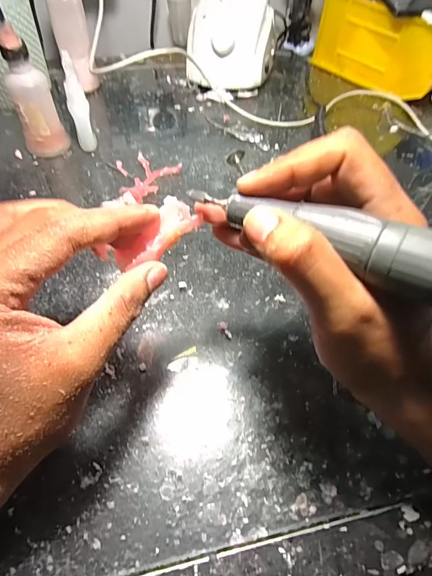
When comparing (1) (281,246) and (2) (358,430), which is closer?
(1) (281,246)

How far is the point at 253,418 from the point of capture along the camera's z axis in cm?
23.7

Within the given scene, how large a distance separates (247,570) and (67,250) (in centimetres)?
19.2

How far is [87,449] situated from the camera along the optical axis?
220 millimetres

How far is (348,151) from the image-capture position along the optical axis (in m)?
0.150

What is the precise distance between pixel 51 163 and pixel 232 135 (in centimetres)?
19.9

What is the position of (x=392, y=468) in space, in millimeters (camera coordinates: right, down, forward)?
(113, 116, 223)

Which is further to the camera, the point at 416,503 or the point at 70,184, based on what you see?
the point at 70,184

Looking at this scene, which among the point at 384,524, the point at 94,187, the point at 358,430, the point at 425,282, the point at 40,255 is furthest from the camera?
the point at 94,187

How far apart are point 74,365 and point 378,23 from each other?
528 mm

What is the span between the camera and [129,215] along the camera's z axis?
176mm

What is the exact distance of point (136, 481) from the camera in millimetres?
211

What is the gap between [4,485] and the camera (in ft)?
0.509

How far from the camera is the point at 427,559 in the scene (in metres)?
0.194

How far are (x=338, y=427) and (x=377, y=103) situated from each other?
0.428 m

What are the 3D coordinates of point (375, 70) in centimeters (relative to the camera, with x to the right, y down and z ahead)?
(21.0, -28.5, 48.6)

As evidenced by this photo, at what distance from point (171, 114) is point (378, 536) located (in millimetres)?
455

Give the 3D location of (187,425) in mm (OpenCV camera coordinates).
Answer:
(-19, 91, 234)

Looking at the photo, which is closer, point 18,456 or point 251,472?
point 18,456

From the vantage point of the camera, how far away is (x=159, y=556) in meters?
0.192

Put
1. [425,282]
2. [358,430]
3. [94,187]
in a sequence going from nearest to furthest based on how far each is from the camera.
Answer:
[425,282] → [358,430] → [94,187]

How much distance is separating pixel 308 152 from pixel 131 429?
0.191 meters

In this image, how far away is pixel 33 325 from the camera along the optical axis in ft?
0.502
